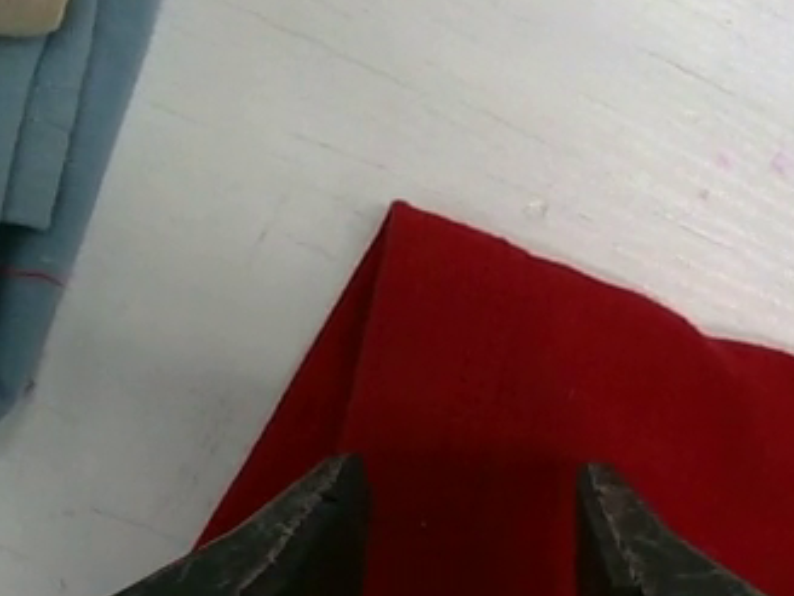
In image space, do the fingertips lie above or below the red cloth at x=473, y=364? below
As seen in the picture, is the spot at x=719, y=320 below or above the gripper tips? above
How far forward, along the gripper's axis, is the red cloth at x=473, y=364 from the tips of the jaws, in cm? 2.1 cm
